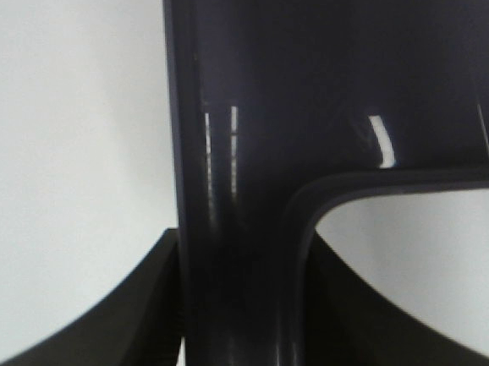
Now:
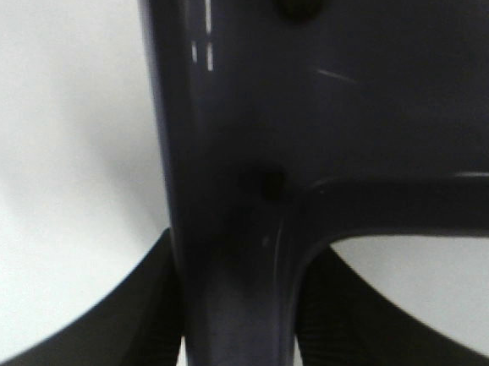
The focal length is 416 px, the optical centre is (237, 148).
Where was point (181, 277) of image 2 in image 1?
on the gripper
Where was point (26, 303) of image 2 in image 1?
hidden
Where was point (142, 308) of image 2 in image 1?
on the gripper
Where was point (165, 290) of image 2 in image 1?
on the gripper
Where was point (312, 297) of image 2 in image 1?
on the gripper
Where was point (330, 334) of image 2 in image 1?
on the gripper
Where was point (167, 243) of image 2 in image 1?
on the gripper
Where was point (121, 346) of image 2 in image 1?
on the gripper
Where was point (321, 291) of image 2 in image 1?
on the gripper
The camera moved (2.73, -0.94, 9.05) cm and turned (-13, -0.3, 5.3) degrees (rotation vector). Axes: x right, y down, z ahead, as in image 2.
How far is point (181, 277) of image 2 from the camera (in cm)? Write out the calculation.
Same point in image 1: it moves with the camera, so can't triangulate
Depth by eye ≈ 10.8 cm
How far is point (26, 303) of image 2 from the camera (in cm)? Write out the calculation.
Same point in image 1: hidden, so can't triangulate
Depth by eye ≈ 14.0 cm
